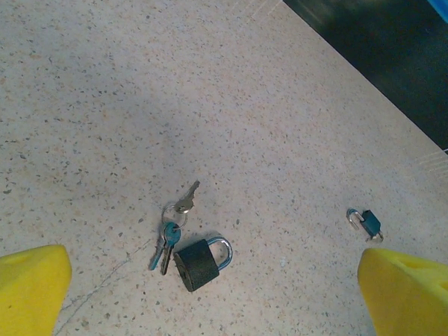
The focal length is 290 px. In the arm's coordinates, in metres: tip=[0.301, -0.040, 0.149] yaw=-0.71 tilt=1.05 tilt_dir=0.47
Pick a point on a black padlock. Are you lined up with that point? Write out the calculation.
Black padlock: pixel (198, 263)
Where the gripper would land if it went straight down: (101, 281)
Offset right in the picture: about 0.069 m
Offset up in the picture: about 0.015 m
Picture right, in the arm's axes = (cos(yaw), sin(yaw)) = (cos(-0.71), sin(-0.71)) = (0.758, -0.652)
Picture up, in the arm's axes = (-sin(yaw), cos(yaw)) = (0.652, 0.758)
Move = offset right * picture right + offset up * picture up = 0.069 * (0.758, -0.652) + 0.015 * (0.652, 0.758) = (0.062, -0.034) m
Target = tip + move = (0.301, -0.040) + (0.062, -0.034) = (0.363, -0.074) m
Distance to move = sqrt(0.062^2 + (-0.034)^2) = 0.071 m
Lined up (within 0.02 m)? 0.071 >= 0.02, so no
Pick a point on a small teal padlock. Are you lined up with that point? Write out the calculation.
Small teal padlock: pixel (366, 222)
Where the gripper would land if it went straight down: (101, 281)
Offset right in the picture: about 0.320 m
Offset up in the picture: about 0.081 m
Picture right, in the arm's axes = (cos(yaw), sin(yaw)) = (cos(-0.71), sin(-0.71)) = (0.758, -0.652)
Picture up, in the arm's axes = (-sin(yaw), cos(yaw)) = (0.652, 0.758)
Move = offset right * picture right + offset up * picture up = 0.320 * (0.758, -0.652) + 0.081 * (0.652, 0.758) = (0.295, -0.147) m
Target = tip + move = (0.301, -0.040) + (0.295, -0.147) = (0.596, -0.187) m
Distance to move = sqrt(0.295^2 + (-0.147)^2) = 0.330 m
Lined up (within 0.02 m)? 0.330 >= 0.02, so no
